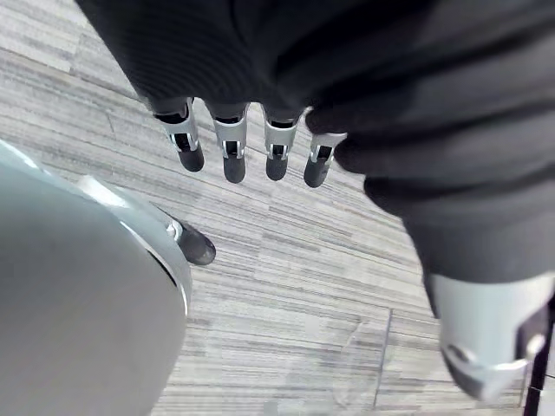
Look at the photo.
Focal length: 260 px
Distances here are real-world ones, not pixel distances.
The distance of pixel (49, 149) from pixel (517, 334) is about 66.1 centimeters.
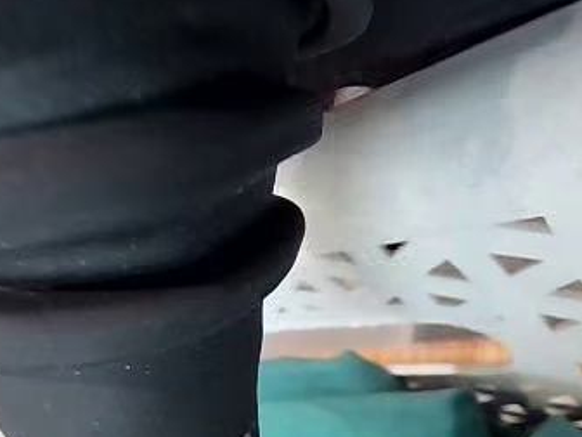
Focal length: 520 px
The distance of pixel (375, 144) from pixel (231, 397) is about 4.5 centimeters.
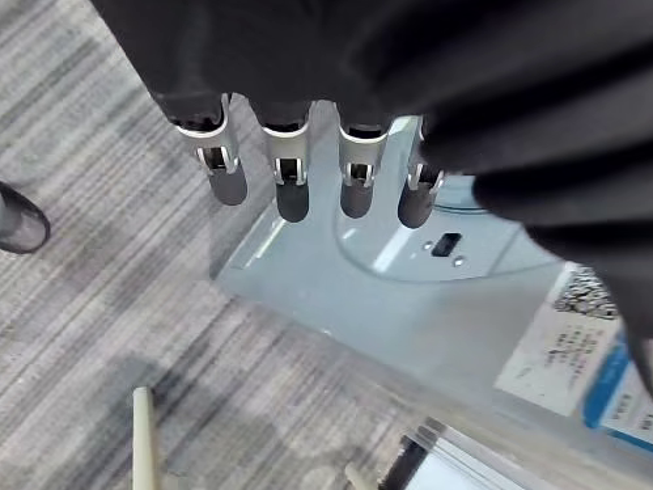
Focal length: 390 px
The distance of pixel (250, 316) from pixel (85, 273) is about 21.8 centimeters.
